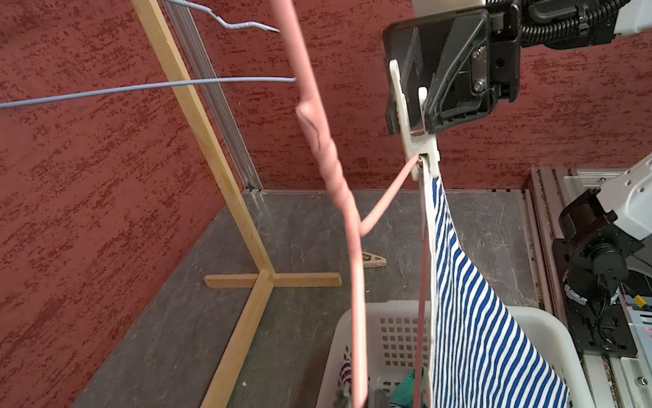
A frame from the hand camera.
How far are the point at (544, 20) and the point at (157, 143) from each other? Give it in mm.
697 millimeters.
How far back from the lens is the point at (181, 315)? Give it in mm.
649 millimeters.
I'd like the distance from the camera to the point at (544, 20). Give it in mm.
259 millimeters.
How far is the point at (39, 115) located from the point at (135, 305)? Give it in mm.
336 millimeters.
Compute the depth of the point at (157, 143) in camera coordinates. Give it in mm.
730 millimeters.
